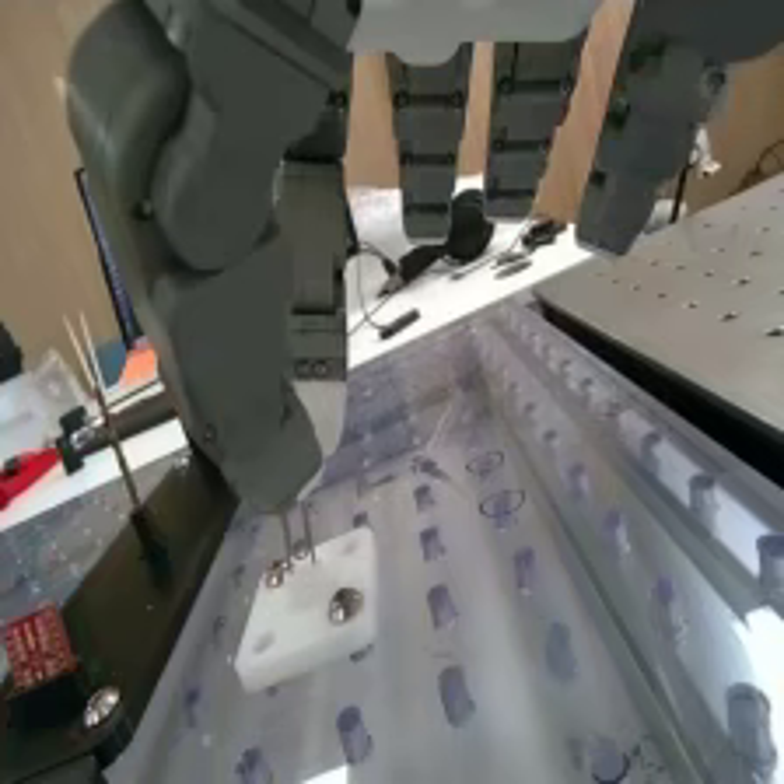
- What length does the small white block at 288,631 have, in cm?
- 4.1 cm
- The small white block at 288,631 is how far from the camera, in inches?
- 5.2 in
